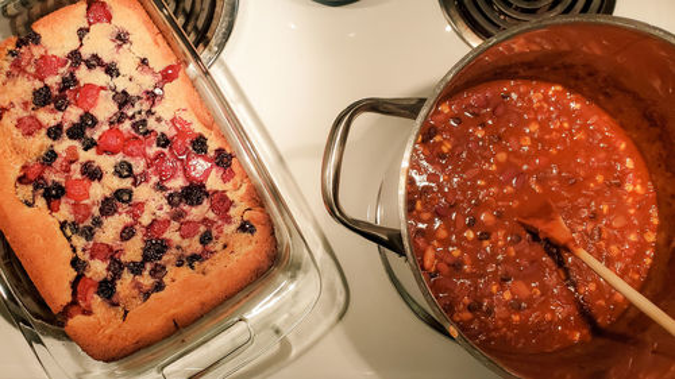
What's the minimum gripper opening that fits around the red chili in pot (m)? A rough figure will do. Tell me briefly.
About 0.22 meters across.
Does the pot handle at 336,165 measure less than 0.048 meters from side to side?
no
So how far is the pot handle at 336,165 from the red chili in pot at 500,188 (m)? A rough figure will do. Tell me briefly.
Somewhere around 0.14 meters.
